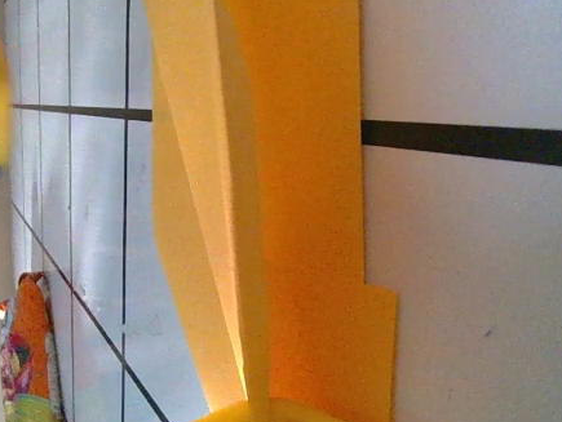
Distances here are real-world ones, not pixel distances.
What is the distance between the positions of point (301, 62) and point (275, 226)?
0.031 m

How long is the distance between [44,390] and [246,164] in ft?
0.998

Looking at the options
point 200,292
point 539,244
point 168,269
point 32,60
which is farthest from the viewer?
point 32,60

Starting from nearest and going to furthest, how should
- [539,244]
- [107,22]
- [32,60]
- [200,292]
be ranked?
[539,244], [200,292], [107,22], [32,60]

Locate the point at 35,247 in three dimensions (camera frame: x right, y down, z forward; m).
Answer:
(-0.199, 0.029, 0.400)

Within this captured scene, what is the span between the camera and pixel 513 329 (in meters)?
0.064

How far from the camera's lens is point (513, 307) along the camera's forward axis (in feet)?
0.210

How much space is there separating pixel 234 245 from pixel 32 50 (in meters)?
0.350

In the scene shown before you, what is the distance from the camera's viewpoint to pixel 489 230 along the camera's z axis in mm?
67

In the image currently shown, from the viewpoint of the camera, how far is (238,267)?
8.4 cm

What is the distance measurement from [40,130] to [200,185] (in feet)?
0.900

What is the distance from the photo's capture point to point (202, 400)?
0.466ft

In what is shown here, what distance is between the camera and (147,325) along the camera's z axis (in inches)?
7.01

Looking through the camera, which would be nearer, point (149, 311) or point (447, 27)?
point (447, 27)

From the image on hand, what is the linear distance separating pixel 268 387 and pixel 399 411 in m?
0.021

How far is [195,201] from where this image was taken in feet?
0.439

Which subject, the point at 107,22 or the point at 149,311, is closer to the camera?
the point at 149,311

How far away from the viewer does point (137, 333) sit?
18.8 cm

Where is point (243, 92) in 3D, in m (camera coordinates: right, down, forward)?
(-0.007, -0.021, 0.093)

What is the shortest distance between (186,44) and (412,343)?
96 mm

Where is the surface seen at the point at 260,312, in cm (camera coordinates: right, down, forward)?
(-0.4, 1.7, 8.5)

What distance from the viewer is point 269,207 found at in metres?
0.101

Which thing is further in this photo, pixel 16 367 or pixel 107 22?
pixel 16 367
